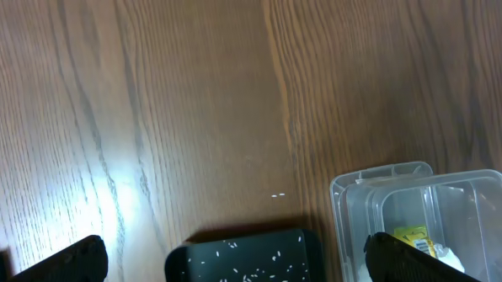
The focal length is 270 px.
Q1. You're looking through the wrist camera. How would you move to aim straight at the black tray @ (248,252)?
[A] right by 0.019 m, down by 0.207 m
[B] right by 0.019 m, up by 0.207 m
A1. A

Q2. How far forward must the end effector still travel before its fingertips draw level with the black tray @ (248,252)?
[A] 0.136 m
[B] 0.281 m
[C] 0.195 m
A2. C

